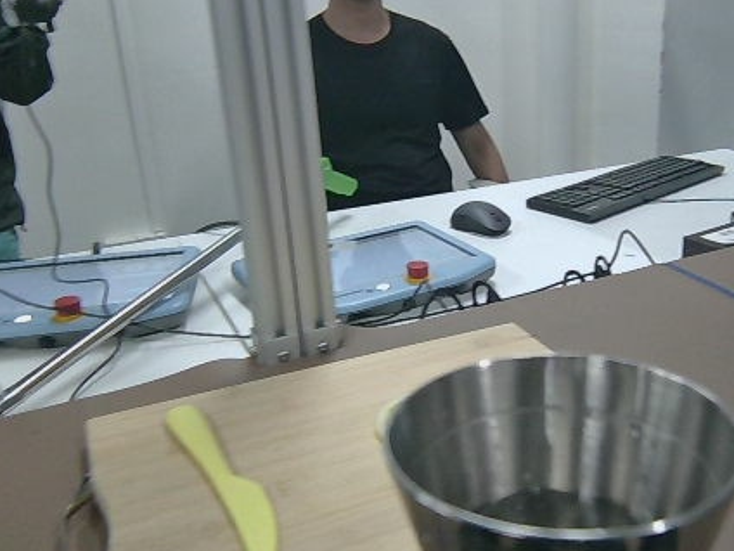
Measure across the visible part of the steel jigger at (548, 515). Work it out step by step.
True size ≈ 4.8 cm
Opposite edges: (409, 515), (726, 515)
Size in pixels = 726 - 409 = 317 px
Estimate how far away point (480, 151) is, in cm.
199.1
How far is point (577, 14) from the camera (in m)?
2.64
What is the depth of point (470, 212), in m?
1.29
